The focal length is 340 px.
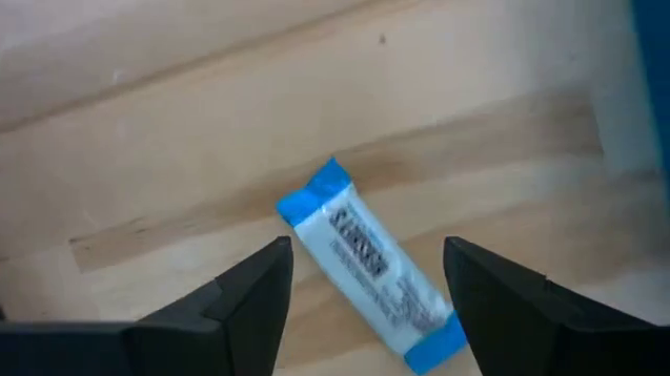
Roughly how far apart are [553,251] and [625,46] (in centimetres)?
8.7

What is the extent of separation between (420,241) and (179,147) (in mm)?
112

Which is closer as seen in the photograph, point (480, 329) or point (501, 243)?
point (480, 329)

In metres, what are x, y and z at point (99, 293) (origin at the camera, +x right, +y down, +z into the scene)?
(-0.110, 0.049, 0.158)

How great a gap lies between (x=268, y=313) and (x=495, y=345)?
0.05 m

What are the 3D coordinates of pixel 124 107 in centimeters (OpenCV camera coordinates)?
(-9.1, -3.5, 14.8)

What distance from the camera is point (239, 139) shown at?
147 mm

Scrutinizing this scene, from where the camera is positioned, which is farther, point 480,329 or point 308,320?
point 308,320

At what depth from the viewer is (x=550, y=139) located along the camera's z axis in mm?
139

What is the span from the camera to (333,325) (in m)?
0.15

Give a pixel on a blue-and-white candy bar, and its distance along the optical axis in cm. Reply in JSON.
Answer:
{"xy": [367, 274], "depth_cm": 14.2}

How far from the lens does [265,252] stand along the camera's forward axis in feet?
0.30

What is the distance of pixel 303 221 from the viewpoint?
14.1 centimetres

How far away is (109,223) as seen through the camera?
0.505 ft

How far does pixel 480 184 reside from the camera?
14.3 centimetres

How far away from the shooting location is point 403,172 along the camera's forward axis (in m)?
0.14

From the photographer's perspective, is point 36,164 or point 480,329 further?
point 36,164

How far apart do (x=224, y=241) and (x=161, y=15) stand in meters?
0.10
